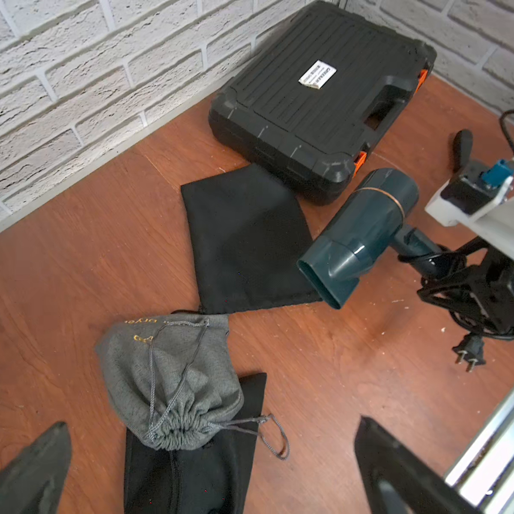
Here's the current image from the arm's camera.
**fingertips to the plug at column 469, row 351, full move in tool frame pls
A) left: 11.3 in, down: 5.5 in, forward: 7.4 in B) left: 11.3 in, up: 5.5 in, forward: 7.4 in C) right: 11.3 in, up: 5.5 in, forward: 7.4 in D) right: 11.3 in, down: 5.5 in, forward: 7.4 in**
D

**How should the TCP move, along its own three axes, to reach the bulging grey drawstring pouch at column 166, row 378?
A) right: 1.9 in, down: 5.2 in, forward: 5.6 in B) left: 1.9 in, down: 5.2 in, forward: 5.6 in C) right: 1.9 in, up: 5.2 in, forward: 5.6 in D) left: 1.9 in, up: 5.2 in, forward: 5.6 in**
B

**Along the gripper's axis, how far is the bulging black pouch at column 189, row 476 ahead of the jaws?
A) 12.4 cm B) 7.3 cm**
A

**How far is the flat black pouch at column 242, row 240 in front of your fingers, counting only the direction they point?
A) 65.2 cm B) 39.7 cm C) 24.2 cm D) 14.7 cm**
B

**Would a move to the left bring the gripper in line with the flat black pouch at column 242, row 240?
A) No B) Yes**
A

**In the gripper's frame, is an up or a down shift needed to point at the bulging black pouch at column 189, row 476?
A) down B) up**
A

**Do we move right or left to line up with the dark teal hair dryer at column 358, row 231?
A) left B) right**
B

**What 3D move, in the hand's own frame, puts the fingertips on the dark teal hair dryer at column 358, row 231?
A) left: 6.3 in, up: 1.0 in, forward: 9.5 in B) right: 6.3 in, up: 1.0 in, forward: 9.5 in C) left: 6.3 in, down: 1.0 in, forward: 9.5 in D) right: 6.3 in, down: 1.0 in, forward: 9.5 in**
D

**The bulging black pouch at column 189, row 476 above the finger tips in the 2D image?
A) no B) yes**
A

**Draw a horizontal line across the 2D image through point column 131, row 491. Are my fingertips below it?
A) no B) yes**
A

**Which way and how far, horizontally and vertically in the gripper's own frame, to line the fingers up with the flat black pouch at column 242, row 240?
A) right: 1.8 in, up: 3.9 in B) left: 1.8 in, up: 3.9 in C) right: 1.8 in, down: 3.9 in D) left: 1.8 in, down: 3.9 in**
C

